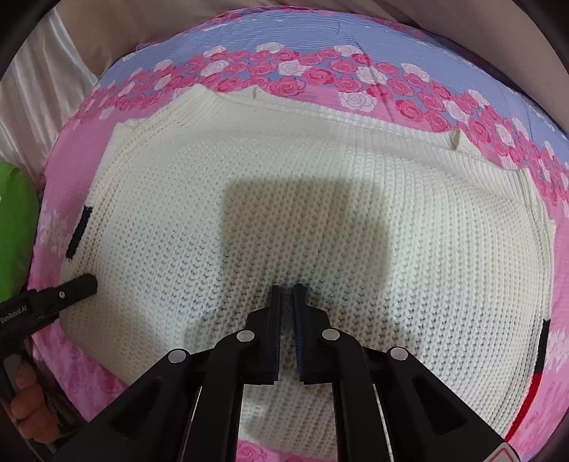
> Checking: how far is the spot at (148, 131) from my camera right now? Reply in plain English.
The camera is 159 mm from the spot at (148, 131).
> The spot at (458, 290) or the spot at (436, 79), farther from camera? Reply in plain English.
It would be the spot at (436, 79).
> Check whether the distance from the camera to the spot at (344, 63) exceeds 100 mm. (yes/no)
yes
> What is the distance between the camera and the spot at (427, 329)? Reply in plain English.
That's 100 mm.
